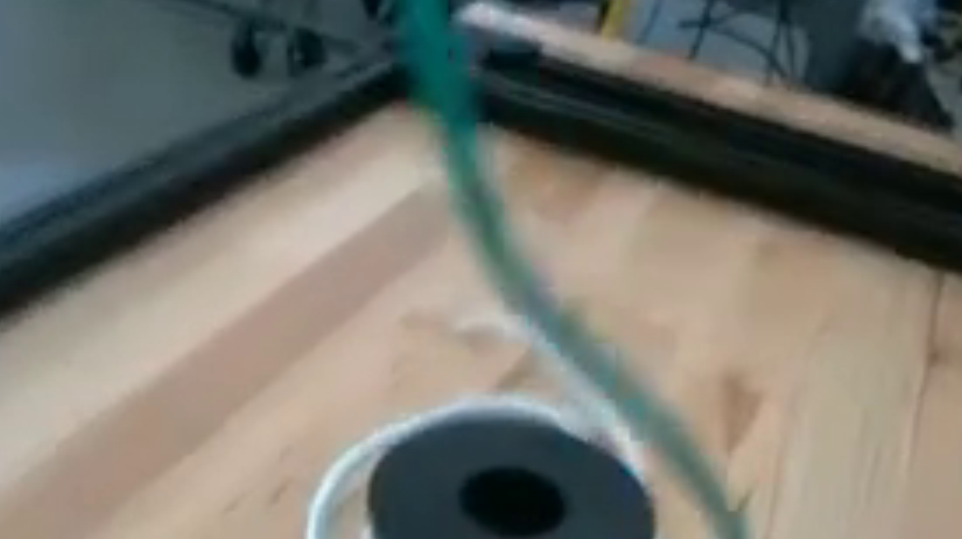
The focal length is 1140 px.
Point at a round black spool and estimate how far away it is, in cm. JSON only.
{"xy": [512, 512], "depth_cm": 27.5}
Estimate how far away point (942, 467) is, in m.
0.370
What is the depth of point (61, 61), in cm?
231.2
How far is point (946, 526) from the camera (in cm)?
34.4
